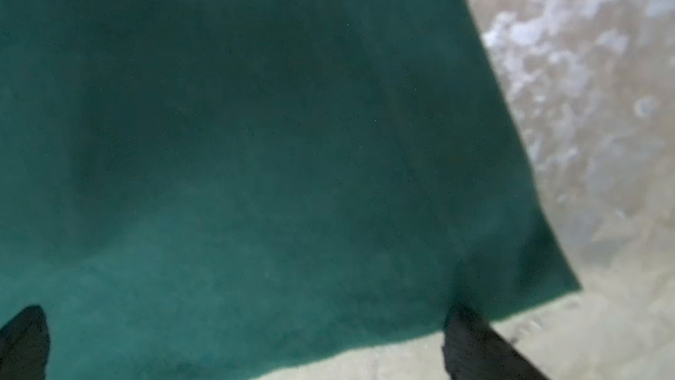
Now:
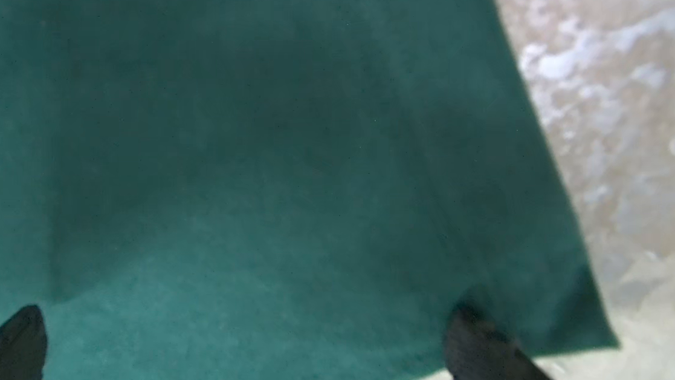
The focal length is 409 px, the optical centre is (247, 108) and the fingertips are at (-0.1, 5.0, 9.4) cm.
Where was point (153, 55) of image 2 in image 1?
[142, 24]
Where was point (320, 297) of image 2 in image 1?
[300, 258]
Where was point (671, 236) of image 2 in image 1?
[637, 196]
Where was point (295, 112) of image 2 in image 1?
[277, 78]
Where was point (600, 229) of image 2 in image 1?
[571, 189]
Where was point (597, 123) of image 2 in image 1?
[566, 87]
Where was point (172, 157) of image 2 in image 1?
[162, 122]
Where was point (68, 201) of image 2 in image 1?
[66, 165]
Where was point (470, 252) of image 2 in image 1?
[438, 213]
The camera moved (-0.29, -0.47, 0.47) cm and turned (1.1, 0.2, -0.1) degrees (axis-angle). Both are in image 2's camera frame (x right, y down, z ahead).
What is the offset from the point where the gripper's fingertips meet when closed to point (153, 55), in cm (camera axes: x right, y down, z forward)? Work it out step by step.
In image 1: (142, 24)
Lens distortion: small, but non-square pixels can throw off triangulation
Estimated depth ≈ 8.0 cm
Right of the camera = (x − centre x) × depth ÷ focal length = (153 − 247) × 8.0 ÷ 409 = -1.8 cm
Down from the camera = (y − centre y) × depth ÷ focal length = (55 − 108) × 8.0 ÷ 409 = -1.0 cm
From the fingertips = (right, down, depth) − fingertips = (-1.8, -1.0, 8.0) − (-0.1, 5.0, 9.4) = (-1.7, -6.0, -1.4) cm
Is that point where the fingertips would close? no
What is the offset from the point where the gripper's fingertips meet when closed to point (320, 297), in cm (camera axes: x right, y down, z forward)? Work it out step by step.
In image 1: (300, 258)
Lens distortion: small
Corrected for the turn = (300, 258) rotated by (-1.1, -0.2, 0.1) degrees = (299, 267)
Shift in y = 267 − 297 = -30 px
Pixels from centre = 267 − 108 = 159 px
Depth = (focal length × move down − pixels from centre × move ahead) ÷ shift = (409 × (-0.47) − 159 × 0.47) ÷ (-30) = (-192.23 − 74.73) ÷ (-30) = -266.96 ÷ (-30) = 8.9 cm
Right of the camera ≈ 1.6 cm
Down from the camera ≈ 3.9 cm
From the fingertips = (right, down, depth) − fingertips = (1.6, 3.9, 8.9) − (-0.1, 5.0, 9.4) = (1.7, -1.1, -0.5) cm
Is that point where the fingertips would close? maybe
